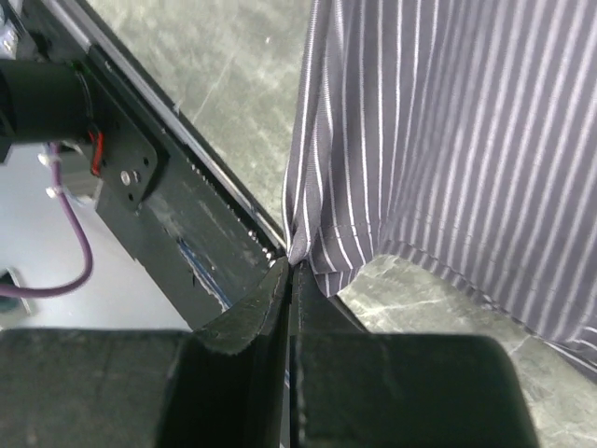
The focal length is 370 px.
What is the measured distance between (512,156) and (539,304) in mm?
71

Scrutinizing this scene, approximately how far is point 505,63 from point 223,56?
6.27 inches

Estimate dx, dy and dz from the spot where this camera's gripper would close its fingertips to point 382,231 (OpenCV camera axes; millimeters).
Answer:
(46, -14, 42)

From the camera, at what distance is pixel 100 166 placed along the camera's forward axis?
0.311 meters

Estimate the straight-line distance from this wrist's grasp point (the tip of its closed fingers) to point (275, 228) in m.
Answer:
0.096

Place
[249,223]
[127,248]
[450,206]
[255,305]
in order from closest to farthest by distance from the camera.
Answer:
[255,305], [450,206], [249,223], [127,248]

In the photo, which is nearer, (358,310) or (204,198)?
(358,310)

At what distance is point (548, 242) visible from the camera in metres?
0.162

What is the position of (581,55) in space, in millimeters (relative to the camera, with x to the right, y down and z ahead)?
(106, -64, 139)

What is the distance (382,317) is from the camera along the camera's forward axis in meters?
0.217

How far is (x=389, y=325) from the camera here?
0.709 ft

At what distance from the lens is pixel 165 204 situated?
0.954 ft

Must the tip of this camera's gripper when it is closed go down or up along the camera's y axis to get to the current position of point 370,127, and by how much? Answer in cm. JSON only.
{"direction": "up", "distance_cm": 6.3}

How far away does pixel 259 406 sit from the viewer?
60mm

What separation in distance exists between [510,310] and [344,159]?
10.9cm

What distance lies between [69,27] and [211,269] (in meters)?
0.231

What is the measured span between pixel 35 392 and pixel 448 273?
0.185m

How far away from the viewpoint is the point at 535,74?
14.8 cm

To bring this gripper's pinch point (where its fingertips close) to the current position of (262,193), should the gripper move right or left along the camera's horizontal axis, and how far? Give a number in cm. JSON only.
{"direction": "left", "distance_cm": 2.3}

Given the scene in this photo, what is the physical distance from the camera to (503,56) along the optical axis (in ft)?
0.496

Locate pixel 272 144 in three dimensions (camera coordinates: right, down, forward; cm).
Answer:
(-2.0, -4.8, 22.6)

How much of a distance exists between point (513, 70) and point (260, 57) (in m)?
0.134

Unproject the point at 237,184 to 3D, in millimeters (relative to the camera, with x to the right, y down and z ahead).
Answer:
(-47, -26, 251)

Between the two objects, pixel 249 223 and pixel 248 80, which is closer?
pixel 248 80

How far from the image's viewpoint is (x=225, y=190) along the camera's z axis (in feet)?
0.849

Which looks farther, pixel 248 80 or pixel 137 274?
pixel 137 274

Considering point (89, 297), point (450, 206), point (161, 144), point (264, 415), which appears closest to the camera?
point (264, 415)
